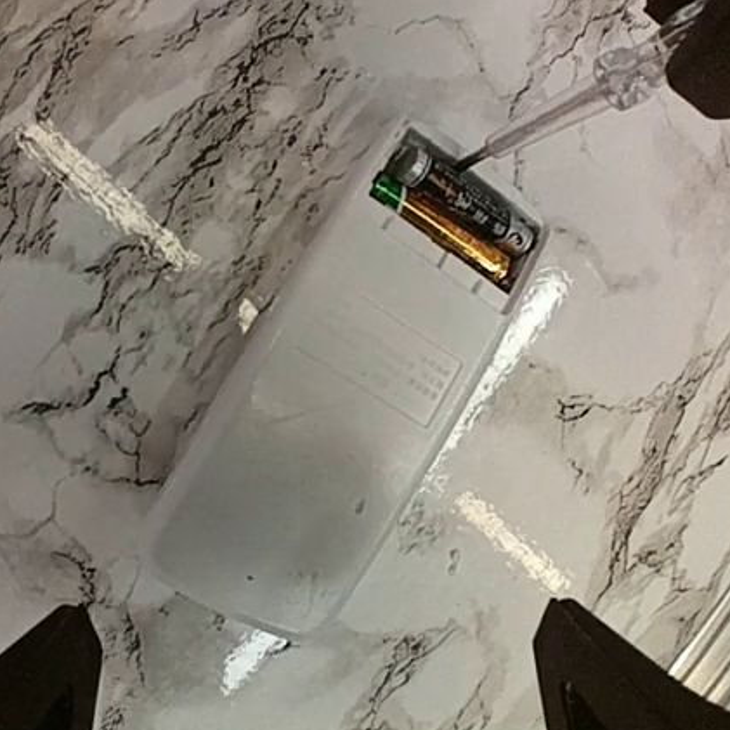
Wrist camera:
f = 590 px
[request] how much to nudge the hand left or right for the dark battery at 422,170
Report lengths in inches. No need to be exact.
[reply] Just about 1 inch to the right.
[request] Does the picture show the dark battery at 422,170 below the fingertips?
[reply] No.
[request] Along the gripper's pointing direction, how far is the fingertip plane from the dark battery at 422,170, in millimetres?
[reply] About 78 millimetres along the axis.
